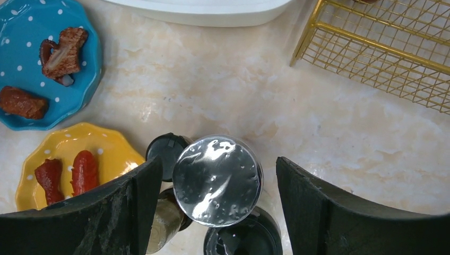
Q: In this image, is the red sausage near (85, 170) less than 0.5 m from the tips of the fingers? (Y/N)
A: Y
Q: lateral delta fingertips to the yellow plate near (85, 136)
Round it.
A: 0.19 m to the left
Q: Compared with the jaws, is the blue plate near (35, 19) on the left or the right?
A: left
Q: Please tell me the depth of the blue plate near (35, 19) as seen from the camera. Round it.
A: 0.33 m
